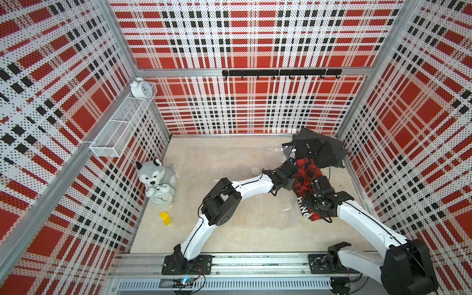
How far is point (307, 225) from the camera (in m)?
0.858
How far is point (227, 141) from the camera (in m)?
1.214
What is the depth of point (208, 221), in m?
0.570
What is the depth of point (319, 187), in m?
0.685
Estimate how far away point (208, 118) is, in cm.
119.0
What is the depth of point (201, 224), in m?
0.586
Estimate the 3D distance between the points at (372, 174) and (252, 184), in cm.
73.4
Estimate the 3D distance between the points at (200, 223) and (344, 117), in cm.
107.6
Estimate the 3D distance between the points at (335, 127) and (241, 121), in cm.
65.2
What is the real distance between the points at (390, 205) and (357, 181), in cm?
23.7
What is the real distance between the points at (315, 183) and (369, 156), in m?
0.497
